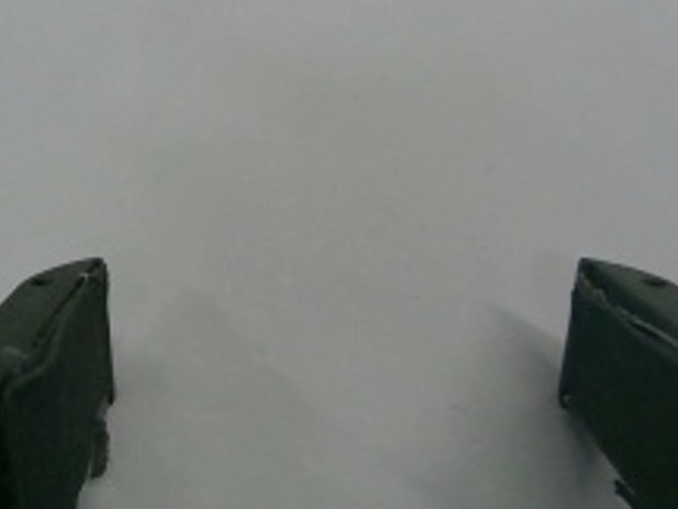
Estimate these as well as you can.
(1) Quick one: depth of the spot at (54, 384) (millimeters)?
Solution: About 70 mm.
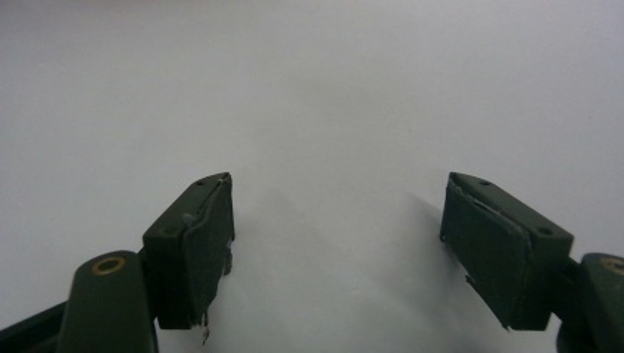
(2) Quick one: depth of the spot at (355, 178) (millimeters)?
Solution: About 120 mm.
